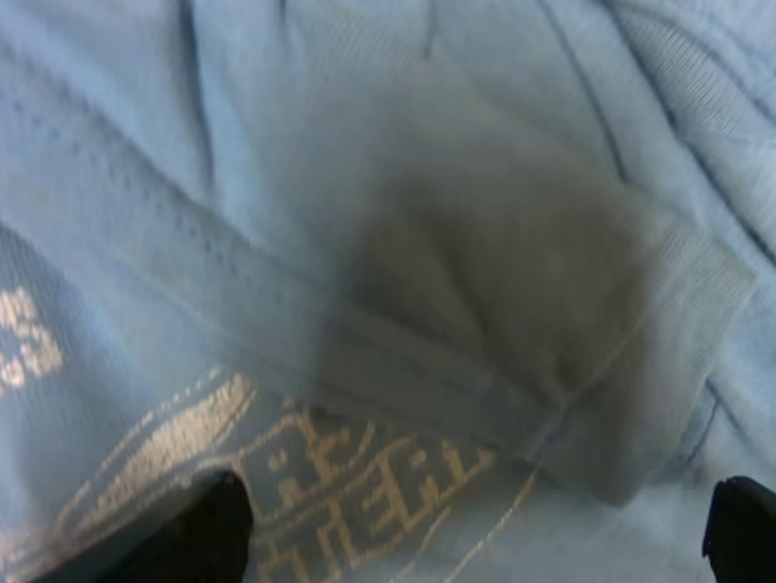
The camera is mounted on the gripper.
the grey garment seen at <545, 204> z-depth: 10 centimetres.
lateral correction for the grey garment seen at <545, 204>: Right by 1 centimetre.
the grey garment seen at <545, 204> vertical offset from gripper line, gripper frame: Up by 4 centimetres.
